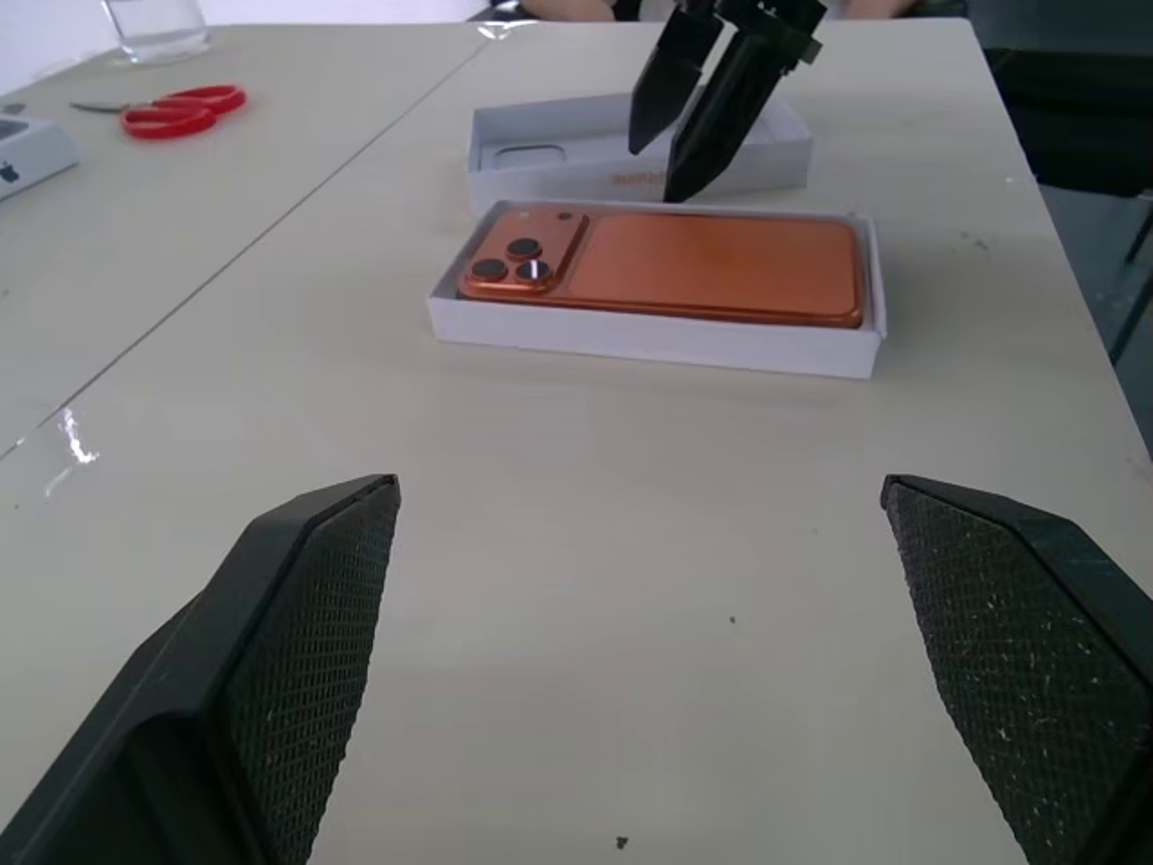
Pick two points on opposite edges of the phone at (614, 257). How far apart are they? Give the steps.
Physical span ~ 15.6 cm
Edge pixels: (476, 249), (861, 274)
Span in the image = sqrt((861 - 476)**2 + (274 - 249)**2) = 386 px
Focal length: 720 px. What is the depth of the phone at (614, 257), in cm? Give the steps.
Distance = focal length * physical span / span in the image = 720 * 15.6 / 386 = 29.1 cm
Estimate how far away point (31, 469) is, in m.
0.26
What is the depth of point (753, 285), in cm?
27.0
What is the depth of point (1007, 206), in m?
0.34
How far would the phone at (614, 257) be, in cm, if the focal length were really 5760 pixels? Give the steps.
Distance = focal length * physical span / span in the image = 5760 * 15.6 / 386 = 232.8 cm
